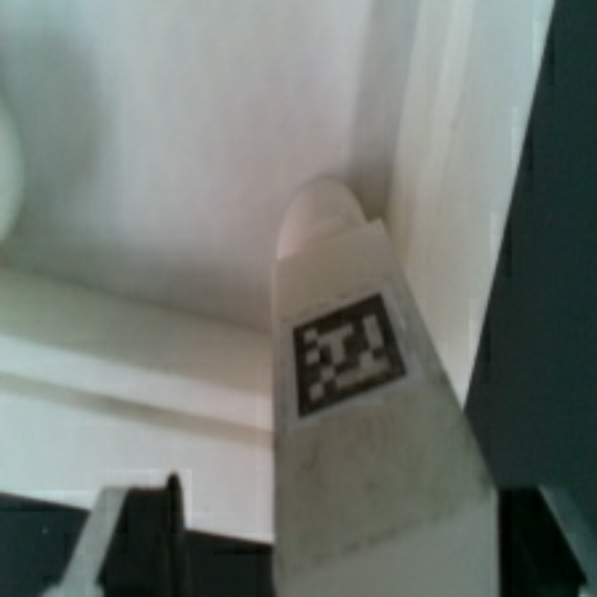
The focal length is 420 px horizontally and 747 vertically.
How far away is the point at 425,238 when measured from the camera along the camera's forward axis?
12.1cm

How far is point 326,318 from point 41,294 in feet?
0.337

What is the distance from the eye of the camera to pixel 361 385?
8.0 cm

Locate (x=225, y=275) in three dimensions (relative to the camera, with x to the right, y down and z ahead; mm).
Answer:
(-27, -4, 148)

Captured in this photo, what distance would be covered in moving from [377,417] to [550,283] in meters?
0.117

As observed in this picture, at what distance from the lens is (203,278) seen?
14.8 centimetres

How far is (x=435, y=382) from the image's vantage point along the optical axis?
0.076 meters

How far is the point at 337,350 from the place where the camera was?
0.088 m

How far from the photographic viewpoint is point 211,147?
0.139 metres

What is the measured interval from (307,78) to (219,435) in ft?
0.231

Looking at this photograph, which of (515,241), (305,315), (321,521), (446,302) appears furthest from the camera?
(515,241)

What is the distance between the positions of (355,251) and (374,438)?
0.043 meters

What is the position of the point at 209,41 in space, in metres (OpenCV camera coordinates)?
(-0.029, -0.044, 0.132)

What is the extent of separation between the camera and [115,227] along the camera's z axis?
14.2 centimetres

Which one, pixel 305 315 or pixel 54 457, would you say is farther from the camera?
pixel 54 457

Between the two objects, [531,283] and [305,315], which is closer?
[305,315]

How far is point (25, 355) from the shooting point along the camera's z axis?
4.97 inches
